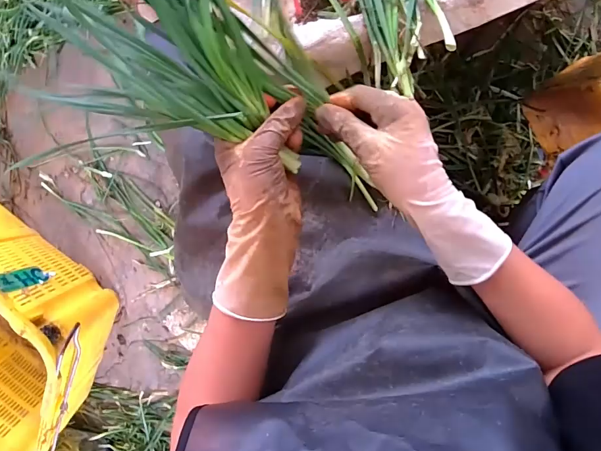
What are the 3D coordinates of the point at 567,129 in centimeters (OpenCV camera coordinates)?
(48.8, -17.7, 61.0)

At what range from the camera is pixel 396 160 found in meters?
0.296

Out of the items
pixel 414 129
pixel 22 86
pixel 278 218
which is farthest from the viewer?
pixel 22 86

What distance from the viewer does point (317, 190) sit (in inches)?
18.62

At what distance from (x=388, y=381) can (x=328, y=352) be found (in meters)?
0.068

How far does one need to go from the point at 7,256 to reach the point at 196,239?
1.791 ft

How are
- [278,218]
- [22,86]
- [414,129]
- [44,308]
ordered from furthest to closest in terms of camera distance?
[22,86] > [44,308] > [278,218] > [414,129]

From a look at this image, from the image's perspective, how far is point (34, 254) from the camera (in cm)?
77.8

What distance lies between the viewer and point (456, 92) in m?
0.739

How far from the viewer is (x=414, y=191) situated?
296 mm

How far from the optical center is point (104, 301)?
83.5 centimetres

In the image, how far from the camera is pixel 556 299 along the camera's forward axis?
0.304 m

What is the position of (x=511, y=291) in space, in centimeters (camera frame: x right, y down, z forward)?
(18.6, 6.0, 31.9)

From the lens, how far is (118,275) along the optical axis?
35.66 inches

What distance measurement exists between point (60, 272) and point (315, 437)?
78.4 cm

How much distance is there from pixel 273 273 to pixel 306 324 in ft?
0.287

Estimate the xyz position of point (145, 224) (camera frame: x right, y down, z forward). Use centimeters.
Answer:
(-35.3, -0.2, 87.1)

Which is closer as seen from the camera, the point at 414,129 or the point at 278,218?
the point at 414,129

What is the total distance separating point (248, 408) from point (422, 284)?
0.198 metres

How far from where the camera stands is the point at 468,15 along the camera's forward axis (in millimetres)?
410

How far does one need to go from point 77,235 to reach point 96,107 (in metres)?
0.638

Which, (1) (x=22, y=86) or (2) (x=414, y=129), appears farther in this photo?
(1) (x=22, y=86)
